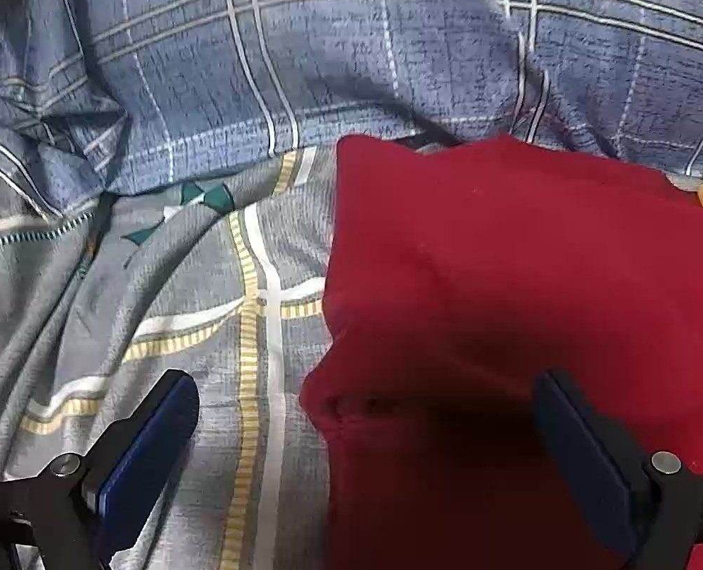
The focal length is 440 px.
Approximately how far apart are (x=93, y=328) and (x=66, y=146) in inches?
5.64

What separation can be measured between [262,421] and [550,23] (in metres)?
0.23

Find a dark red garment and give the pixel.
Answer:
(607, 303)

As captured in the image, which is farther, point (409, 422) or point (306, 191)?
point (306, 191)

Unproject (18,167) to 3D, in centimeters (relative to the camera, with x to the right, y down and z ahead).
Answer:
(-20.8, -6.8, 20.8)

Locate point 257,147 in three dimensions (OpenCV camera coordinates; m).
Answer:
(-0.058, -0.083, 0.254)

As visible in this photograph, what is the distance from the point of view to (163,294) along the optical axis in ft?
0.62

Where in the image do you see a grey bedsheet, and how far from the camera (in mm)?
[6,333], 184 mm

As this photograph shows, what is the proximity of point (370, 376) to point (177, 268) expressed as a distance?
0.12 meters

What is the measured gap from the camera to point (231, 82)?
0.23 metres

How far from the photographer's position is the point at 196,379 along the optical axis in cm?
16.5

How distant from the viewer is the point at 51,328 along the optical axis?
0.19m

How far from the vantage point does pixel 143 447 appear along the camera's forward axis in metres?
0.08

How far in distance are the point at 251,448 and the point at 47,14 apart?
26.9 centimetres

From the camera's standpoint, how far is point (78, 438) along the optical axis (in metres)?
0.15

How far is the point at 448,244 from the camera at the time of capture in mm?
156

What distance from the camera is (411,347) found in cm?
13.5

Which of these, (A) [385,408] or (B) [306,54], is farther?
(B) [306,54]

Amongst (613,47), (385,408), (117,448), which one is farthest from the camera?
(613,47)
